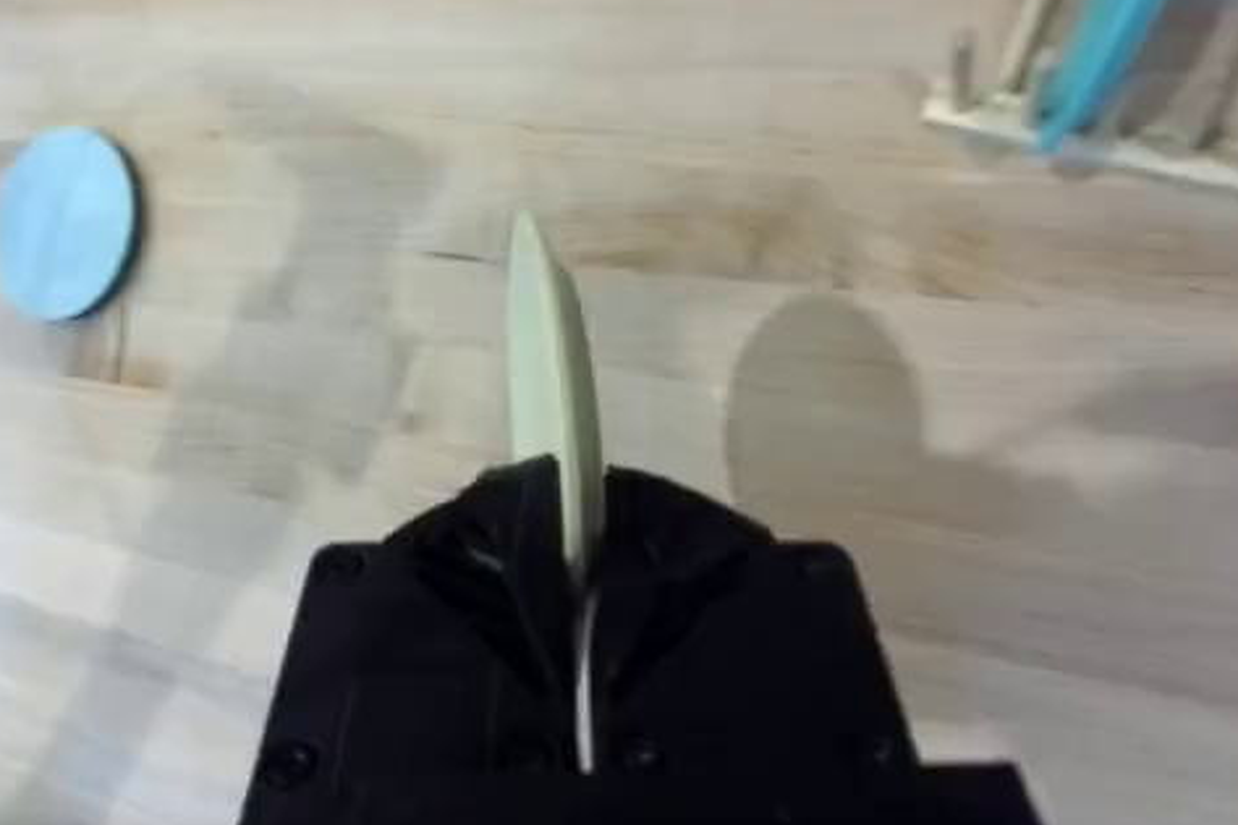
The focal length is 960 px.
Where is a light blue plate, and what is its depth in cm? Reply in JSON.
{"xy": [69, 184], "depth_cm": 56.8}
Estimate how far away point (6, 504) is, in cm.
58.1
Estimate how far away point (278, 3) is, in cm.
51.9
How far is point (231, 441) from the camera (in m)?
0.517
